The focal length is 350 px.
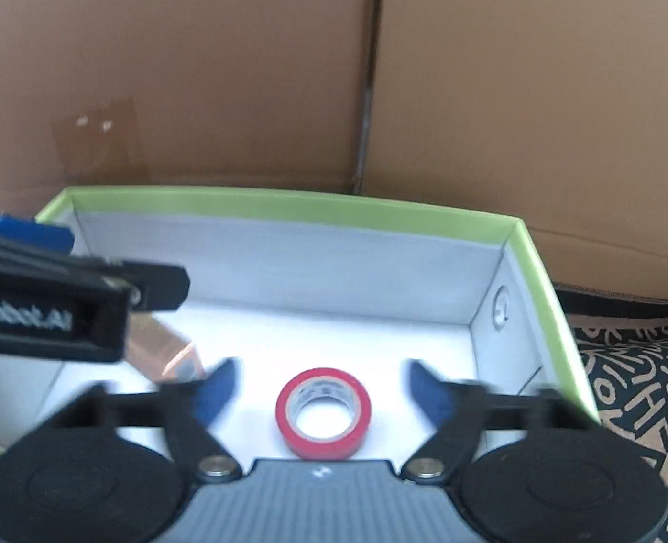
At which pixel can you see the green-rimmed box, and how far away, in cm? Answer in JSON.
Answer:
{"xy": [291, 201], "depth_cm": 18.6}

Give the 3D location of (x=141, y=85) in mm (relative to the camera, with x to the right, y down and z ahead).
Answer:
(-104, -103, 155)

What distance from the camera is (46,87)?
0.467 feet

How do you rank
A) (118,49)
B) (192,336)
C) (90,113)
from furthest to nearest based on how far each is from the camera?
(192,336), (90,113), (118,49)

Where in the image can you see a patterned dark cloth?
[636,378]

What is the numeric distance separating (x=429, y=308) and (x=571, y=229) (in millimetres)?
119

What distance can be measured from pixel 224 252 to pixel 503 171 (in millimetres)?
171

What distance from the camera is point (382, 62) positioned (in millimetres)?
151

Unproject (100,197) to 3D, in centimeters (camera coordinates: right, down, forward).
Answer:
(-14.5, -4.7, 18.5)

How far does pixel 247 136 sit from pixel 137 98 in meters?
0.069

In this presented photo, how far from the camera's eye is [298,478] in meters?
0.054

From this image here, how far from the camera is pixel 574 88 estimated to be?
146 millimetres

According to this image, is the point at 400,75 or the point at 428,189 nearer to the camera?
the point at 400,75

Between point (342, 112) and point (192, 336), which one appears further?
point (192, 336)

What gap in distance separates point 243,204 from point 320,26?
0.340 ft

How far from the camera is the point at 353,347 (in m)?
0.221

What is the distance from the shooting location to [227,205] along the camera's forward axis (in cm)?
18.9

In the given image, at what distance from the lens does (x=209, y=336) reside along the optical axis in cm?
22.1

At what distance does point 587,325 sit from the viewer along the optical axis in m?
0.261

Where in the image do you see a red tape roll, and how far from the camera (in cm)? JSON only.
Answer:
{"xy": [323, 414], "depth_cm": 18.3}
